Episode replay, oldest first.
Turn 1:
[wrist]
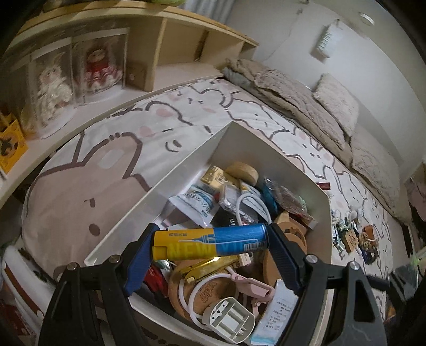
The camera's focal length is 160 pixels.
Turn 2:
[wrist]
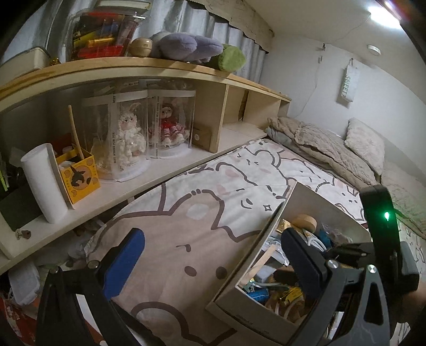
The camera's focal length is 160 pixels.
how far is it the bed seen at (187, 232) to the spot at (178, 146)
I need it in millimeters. about 312 millimetres
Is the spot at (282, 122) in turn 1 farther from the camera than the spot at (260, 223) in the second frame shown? yes
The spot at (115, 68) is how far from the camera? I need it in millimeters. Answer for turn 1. about 326 millimetres
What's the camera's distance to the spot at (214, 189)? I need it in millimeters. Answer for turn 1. about 297 millimetres
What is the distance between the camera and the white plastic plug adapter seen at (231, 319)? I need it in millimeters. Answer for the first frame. about 146 millimetres
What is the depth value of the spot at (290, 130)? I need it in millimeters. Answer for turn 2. about 904 millimetres
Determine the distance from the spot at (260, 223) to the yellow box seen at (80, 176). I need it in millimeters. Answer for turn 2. about 423 millimetres
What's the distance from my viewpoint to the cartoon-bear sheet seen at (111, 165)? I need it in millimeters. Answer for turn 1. about 260 millimetres
